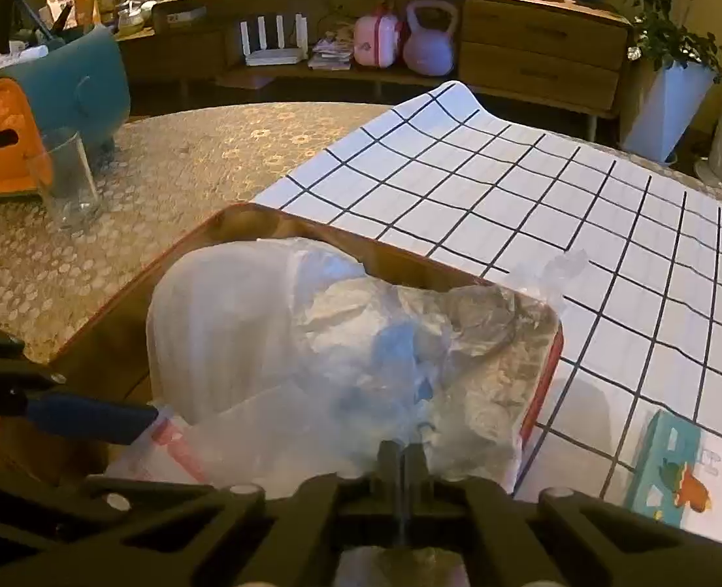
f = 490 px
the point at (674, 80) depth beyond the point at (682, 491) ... 100.8 cm
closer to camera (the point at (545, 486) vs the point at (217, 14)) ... The point at (545, 486)
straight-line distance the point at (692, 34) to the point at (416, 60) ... 91.7 cm
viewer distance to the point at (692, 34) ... 109.6 cm
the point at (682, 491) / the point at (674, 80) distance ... 150.6 cm
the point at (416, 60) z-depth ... 148.3 cm
